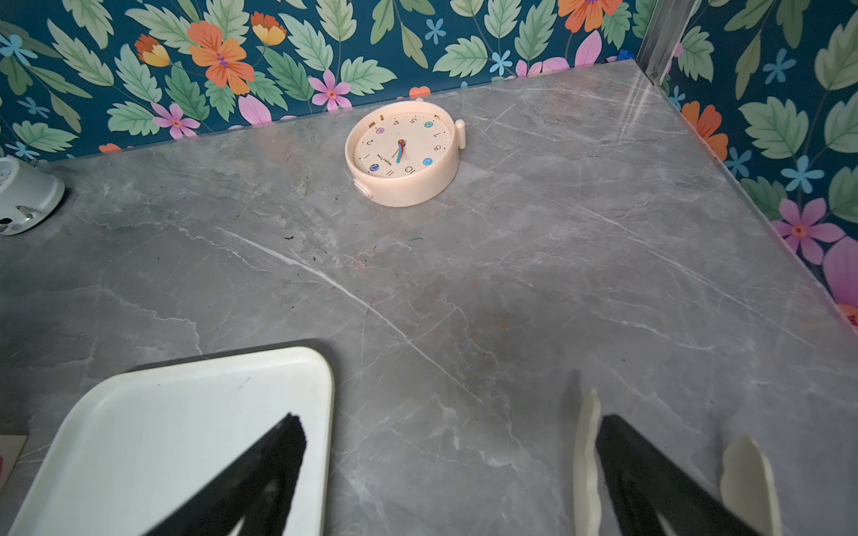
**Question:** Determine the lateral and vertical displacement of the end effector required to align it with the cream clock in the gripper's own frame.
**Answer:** 4.6 cm to the left and 4.5 cm up in the gripper frame.

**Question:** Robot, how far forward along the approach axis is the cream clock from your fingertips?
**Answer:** The cream clock is 29.0 cm ahead.

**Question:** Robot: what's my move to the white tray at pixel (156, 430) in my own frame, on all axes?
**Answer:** 22.9 cm to the left, 13.2 cm down and 9.5 cm forward in the hand's frame.

